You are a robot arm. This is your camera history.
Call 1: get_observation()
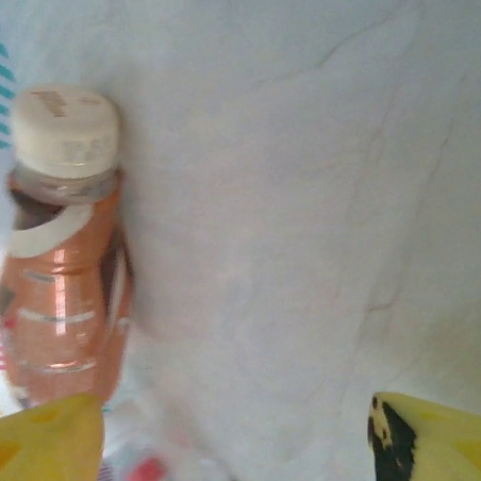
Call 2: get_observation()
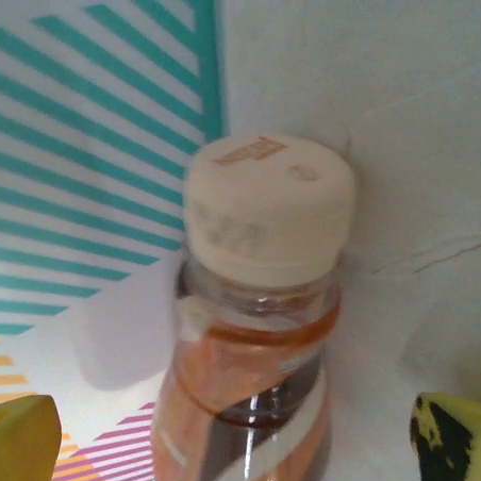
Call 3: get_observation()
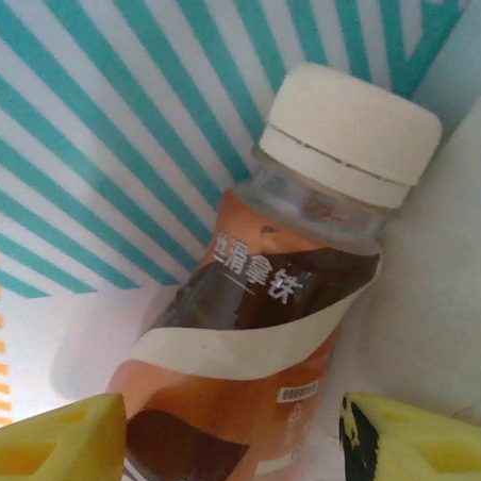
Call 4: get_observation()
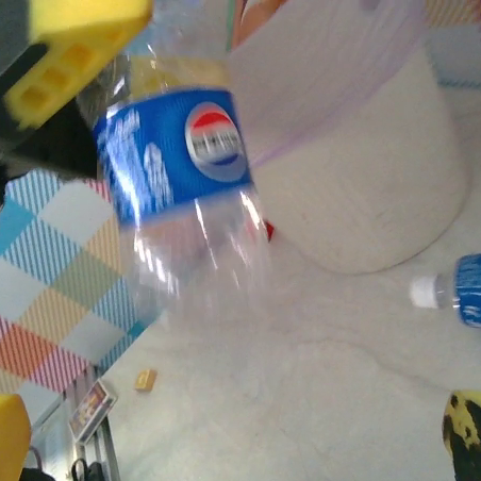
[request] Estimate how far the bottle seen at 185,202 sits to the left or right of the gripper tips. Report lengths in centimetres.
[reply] 1.7 cm left
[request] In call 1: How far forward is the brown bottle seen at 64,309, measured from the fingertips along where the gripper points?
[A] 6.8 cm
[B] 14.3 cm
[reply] [A] 6.8 cm
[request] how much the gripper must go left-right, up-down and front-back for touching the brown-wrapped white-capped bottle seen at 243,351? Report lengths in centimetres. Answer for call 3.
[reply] 0.2 cm right, then 2.0 cm up, then 0.3 cm back
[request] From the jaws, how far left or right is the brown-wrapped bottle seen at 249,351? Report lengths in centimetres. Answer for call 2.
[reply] 0.3 cm right
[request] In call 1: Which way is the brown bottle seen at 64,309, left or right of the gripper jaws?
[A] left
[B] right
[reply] [A] left
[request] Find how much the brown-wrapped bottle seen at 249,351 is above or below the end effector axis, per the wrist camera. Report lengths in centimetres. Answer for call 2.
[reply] 1.4 cm up
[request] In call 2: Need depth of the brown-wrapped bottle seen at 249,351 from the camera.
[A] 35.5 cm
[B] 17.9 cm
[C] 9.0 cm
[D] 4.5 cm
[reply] [C] 9.0 cm
